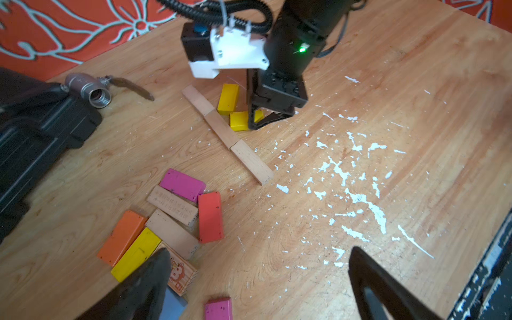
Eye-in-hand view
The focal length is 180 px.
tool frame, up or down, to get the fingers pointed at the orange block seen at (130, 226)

Shift down.

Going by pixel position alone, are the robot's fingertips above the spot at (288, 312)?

Yes.

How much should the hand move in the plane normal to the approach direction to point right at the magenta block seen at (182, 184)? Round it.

The gripper should go 4in left and 3in down.

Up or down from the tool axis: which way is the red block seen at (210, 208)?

Move down.

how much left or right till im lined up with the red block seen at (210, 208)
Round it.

About 3in left, I think.

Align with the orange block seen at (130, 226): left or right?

The answer is left.

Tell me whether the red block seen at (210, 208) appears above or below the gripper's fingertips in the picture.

In the picture, the red block seen at (210, 208) is above the gripper's fingertips.

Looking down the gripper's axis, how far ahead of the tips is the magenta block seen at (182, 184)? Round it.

That'd be 6in.

